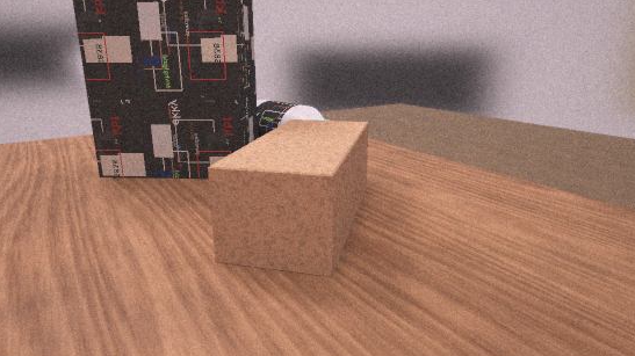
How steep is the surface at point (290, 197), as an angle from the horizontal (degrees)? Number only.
90
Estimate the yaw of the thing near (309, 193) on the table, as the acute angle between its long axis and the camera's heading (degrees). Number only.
13
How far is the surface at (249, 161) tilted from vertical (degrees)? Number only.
90
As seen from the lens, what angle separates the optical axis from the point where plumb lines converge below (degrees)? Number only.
72
